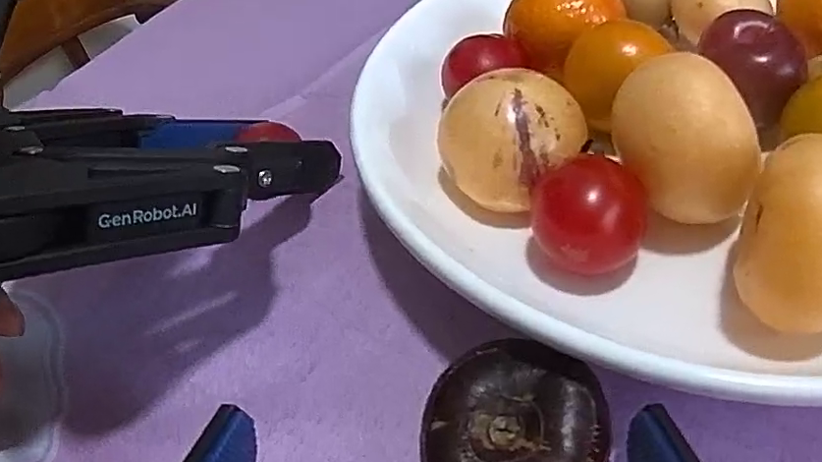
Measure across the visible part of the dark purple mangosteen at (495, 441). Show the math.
Actual size ≈ 4.0 cm
Edges: (419, 441), (610, 441)
Size in the image = 610 − 419 = 191 px
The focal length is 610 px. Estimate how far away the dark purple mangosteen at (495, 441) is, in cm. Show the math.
Distance from the camera = focal length × actual size / size in the image = 610 × 4.0 / 191 = 12.8 cm
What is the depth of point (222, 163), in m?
0.158
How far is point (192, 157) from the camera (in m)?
0.152
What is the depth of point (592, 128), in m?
0.185
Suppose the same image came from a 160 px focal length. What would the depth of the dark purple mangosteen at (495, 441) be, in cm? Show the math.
Distance from the camera = focal length × actual size / size in the image = 160 × 4.0 / 191 = 3.4 cm
